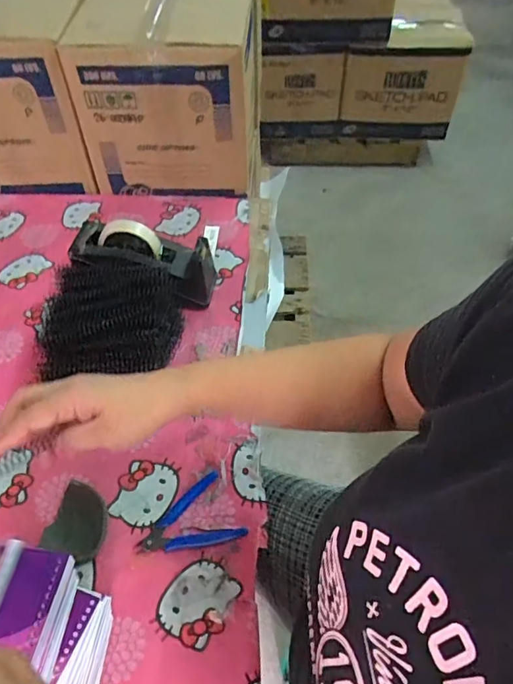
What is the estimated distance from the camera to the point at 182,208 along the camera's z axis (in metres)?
0.914

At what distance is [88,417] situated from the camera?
39.0 centimetres

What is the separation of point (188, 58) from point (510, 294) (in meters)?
0.664

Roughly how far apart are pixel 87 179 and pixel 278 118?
4.302 feet

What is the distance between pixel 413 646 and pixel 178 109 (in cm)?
78.0

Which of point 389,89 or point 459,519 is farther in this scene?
point 389,89

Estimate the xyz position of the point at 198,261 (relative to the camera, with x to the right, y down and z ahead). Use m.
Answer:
(-0.082, -0.113, 0.714)

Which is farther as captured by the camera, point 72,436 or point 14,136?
point 14,136

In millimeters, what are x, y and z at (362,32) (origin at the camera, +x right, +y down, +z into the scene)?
(364, -1059, 1772)

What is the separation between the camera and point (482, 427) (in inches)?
9.89

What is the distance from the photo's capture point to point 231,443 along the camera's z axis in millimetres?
627

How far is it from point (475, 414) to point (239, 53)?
0.704 metres

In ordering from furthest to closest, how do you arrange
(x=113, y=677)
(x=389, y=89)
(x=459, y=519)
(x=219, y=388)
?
1. (x=389, y=89)
2. (x=113, y=677)
3. (x=219, y=388)
4. (x=459, y=519)

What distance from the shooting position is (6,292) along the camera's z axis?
78.8 cm

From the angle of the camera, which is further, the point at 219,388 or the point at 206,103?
the point at 206,103

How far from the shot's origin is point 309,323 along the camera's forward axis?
1575mm

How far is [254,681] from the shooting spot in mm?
465

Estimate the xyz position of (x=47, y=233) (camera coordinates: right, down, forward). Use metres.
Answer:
(-0.353, -0.181, 0.847)

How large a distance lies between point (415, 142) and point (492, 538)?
2164mm

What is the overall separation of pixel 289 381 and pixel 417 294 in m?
1.716

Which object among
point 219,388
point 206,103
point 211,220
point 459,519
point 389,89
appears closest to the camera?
point 459,519

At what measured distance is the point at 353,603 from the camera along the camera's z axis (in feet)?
0.937

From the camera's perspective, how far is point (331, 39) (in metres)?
1.816
